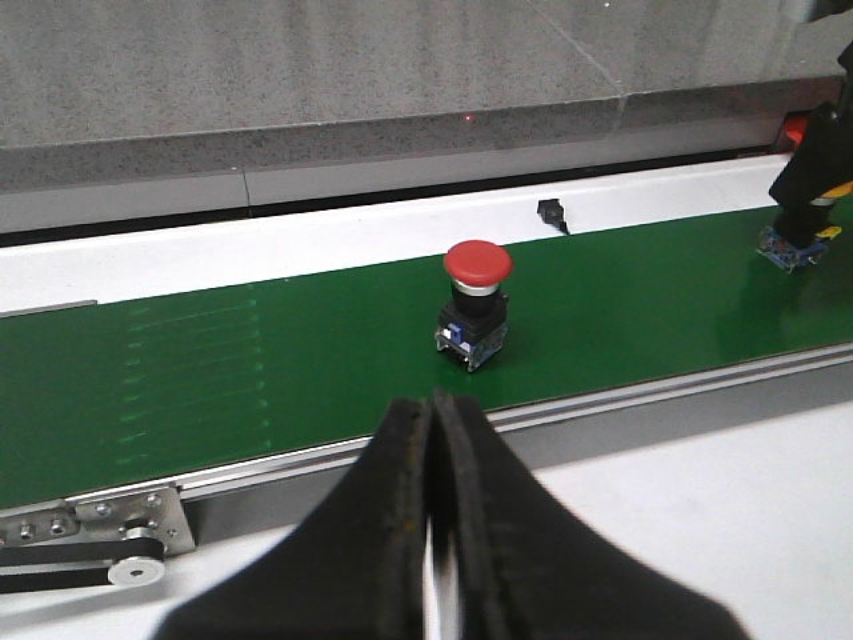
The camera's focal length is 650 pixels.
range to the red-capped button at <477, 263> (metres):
0.351
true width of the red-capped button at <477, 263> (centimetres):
3.7
